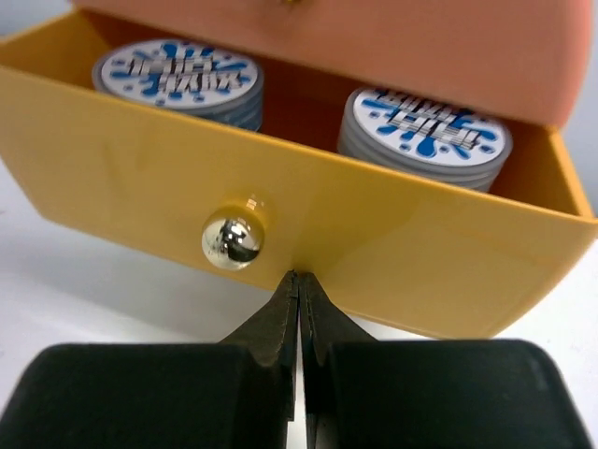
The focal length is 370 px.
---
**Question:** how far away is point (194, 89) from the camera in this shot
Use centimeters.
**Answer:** 13.6

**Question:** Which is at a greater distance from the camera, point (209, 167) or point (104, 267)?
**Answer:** point (104, 267)

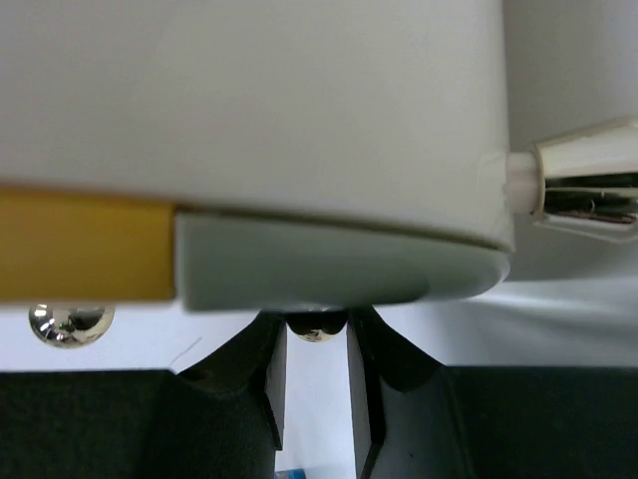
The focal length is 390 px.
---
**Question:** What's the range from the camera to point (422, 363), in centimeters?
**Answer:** 7.9

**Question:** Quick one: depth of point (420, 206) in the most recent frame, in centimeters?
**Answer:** 7.7

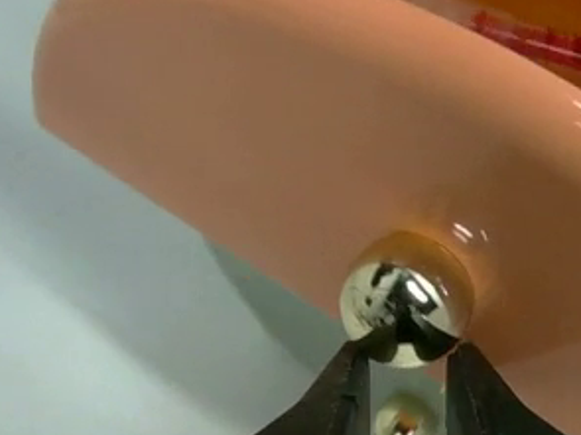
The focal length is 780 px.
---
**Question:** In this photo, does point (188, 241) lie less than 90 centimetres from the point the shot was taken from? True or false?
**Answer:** true

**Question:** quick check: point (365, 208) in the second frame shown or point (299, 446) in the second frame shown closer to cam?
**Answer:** point (365, 208) in the second frame shown

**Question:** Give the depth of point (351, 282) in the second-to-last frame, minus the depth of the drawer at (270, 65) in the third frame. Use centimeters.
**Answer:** -6.5

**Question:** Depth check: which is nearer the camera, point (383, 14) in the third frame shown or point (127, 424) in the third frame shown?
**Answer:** point (383, 14) in the third frame shown

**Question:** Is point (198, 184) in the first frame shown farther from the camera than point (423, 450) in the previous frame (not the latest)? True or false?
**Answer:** true

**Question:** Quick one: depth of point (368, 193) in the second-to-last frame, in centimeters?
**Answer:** 7.3

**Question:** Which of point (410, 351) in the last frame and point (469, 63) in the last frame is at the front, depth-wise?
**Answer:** point (469, 63) in the last frame

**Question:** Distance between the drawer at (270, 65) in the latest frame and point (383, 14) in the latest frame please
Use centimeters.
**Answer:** 2.4

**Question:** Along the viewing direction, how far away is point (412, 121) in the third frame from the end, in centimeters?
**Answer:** 13.7

